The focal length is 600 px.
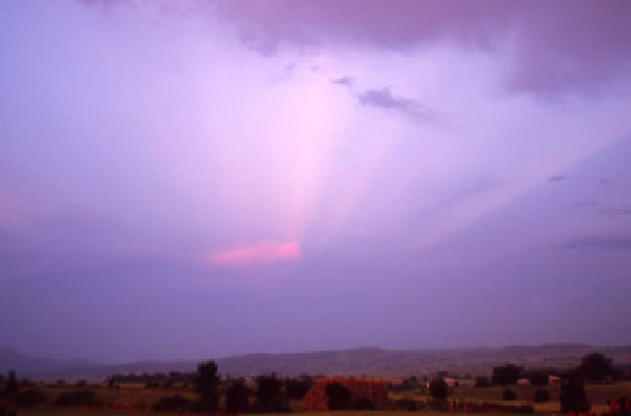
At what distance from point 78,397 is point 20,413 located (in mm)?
11250

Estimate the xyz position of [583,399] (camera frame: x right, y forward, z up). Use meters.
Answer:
(14.04, 31.50, -9.98)

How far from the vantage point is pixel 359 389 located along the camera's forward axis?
146ft

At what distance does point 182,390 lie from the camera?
55050 millimetres

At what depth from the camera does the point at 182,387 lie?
61260mm

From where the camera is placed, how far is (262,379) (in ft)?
150

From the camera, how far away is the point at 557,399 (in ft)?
166

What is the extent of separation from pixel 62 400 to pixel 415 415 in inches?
920

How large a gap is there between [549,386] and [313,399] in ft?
113

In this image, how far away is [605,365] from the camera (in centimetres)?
7208

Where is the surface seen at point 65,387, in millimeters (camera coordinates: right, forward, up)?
(-20832, 53089, -14974)

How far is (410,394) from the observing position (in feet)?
206

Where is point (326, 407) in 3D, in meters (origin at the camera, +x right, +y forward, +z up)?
(0.82, 43.10, -13.83)

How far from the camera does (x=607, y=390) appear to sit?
48.3 metres

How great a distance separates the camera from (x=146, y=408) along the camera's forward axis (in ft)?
129

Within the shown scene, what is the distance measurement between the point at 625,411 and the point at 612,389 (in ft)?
127
